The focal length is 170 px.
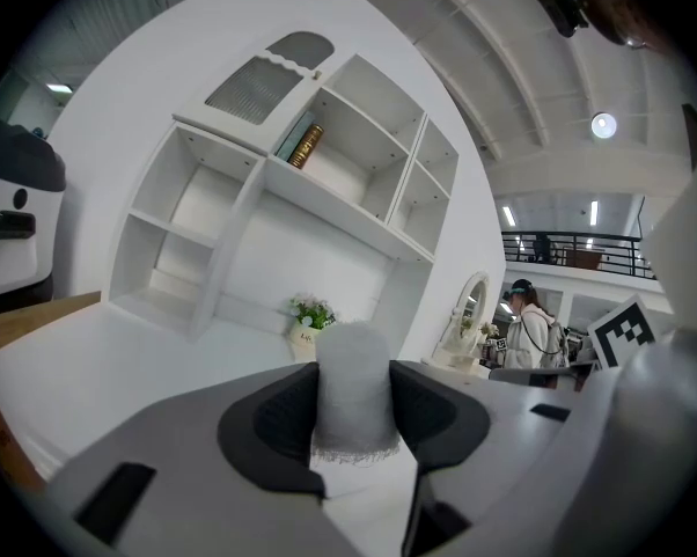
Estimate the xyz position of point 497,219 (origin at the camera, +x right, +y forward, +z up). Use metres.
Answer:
(1.671, 1.558, 0.673)

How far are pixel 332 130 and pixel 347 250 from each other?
1.631 ft

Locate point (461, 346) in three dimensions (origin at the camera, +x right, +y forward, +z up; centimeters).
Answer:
(100.4, 133.5, -61.0)

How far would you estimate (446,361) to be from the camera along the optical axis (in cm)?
110.7

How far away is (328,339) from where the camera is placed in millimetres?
96

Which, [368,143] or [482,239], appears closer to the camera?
[368,143]

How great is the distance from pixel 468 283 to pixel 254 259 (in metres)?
1.528

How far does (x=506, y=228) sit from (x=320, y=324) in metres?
6.204

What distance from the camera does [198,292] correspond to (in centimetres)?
50.5

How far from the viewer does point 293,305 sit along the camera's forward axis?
1.996 feet

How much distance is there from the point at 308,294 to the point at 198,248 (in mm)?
447

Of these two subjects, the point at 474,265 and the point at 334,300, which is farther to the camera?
the point at 474,265

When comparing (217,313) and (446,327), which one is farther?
(446,327)

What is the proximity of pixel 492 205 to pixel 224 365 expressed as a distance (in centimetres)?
235.7

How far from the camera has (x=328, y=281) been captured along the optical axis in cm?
74.4

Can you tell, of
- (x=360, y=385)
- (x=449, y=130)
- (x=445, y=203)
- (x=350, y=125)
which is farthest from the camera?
(x=449, y=130)

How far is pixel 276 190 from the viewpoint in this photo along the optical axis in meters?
0.550

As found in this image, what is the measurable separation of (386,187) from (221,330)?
2.483 ft

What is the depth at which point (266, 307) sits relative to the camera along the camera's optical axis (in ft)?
2.085

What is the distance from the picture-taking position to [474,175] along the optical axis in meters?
1.208

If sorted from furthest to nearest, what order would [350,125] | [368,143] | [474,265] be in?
1. [474,265]
2. [368,143]
3. [350,125]

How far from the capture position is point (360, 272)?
81.1 centimetres

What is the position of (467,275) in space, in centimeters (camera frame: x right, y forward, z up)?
(98.9, 129.1, 3.1)
